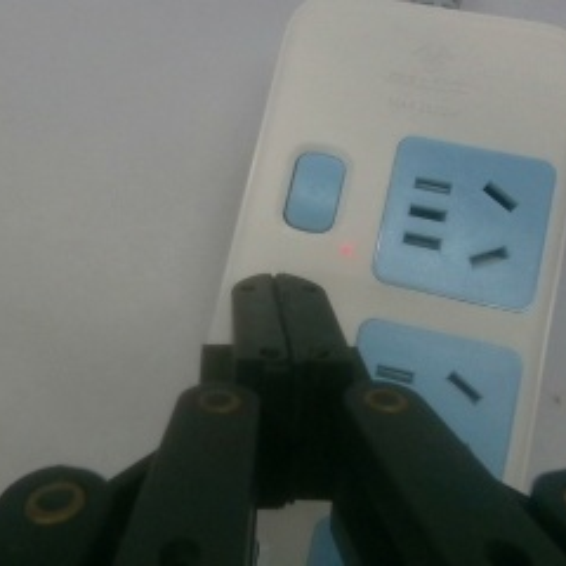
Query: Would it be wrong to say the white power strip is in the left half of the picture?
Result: Yes
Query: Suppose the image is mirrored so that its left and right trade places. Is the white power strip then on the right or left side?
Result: Left
